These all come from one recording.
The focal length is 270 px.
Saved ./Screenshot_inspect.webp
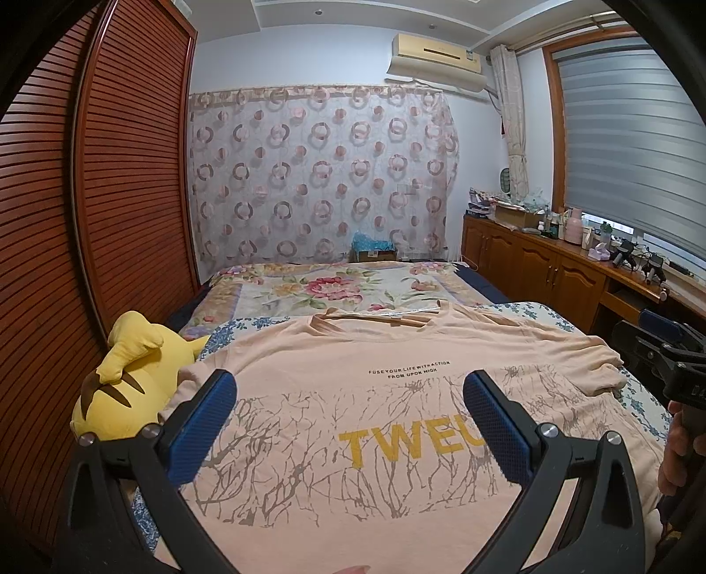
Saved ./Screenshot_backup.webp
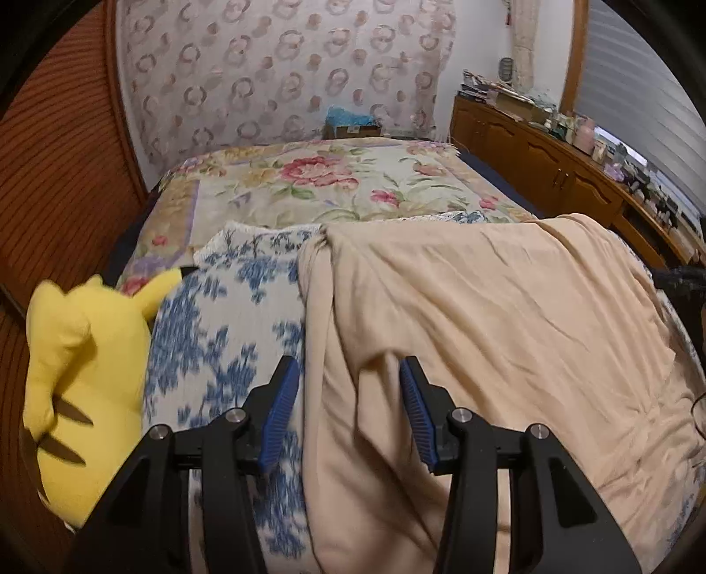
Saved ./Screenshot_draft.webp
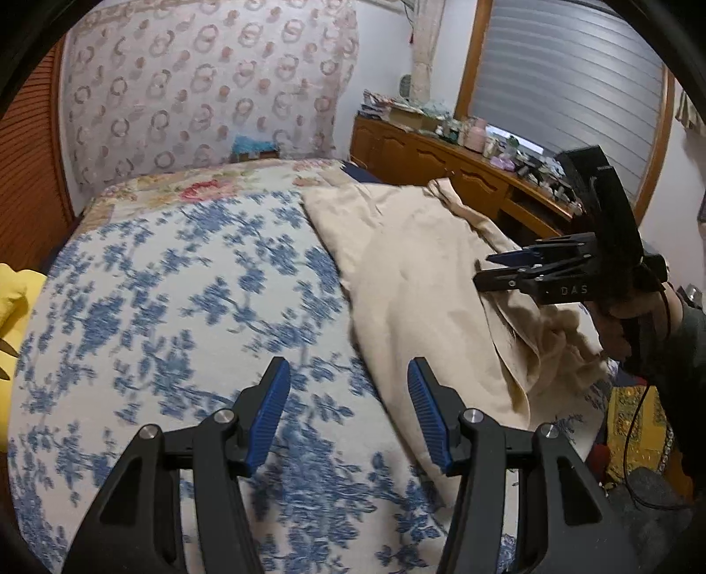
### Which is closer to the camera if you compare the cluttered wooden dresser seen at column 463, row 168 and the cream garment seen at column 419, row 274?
cream garment

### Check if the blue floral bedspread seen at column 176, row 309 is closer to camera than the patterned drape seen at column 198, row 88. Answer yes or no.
Yes.

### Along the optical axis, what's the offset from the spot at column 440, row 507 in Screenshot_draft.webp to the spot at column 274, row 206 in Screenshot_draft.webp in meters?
0.23

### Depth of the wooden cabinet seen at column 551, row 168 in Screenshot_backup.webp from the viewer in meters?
1.09

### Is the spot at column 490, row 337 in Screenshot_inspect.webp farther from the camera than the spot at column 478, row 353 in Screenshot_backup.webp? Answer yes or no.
Yes.

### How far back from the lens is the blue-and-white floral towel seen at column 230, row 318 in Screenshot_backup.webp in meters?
0.17

